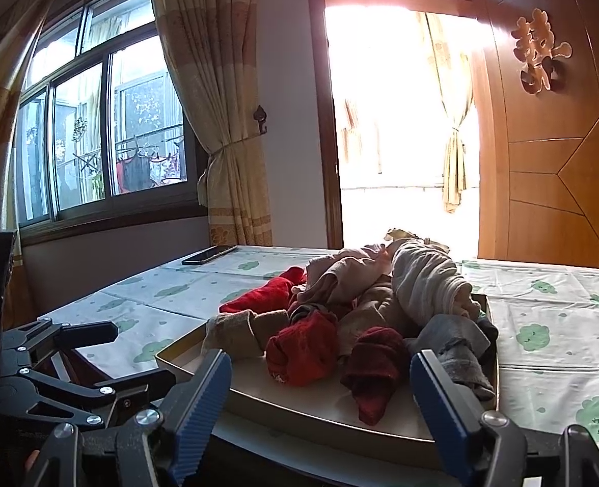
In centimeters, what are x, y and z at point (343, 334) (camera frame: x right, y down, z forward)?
(4.2, 8.8, 29.2)

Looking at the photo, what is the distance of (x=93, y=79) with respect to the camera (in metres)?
1.544

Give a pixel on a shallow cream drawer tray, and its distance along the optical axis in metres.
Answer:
(316, 424), 0.183 metres

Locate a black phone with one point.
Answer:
[209, 254]

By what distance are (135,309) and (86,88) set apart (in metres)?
1.978

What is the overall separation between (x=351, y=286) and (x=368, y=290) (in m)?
0.020

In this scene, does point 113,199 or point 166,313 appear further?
point 113,199

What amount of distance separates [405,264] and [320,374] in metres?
0.142

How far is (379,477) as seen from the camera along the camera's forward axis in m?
0.149

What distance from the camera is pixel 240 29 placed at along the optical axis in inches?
49.34

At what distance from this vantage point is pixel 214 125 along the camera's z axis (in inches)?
54.77

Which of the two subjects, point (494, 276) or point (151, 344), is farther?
point (494, 276)

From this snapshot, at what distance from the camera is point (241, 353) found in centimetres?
30.3

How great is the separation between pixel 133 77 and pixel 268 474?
207.4 centimetres

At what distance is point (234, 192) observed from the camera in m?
1.446

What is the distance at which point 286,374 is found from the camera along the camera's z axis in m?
0.260

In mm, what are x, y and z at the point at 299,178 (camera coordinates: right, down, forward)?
(-3, -323, 1530)

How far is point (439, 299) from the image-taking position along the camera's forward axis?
0.246 metres

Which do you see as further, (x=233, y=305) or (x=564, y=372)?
(x=233, y=305)
